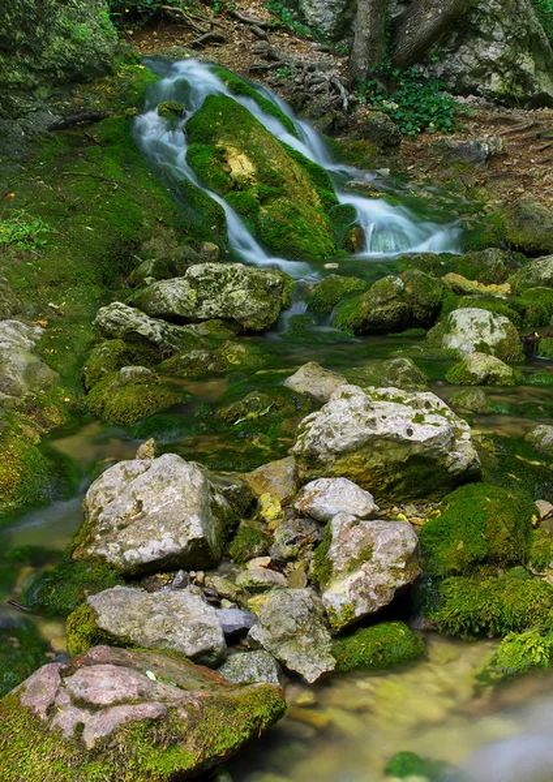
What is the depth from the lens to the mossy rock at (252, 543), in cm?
405.9
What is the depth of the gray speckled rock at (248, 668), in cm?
307.4
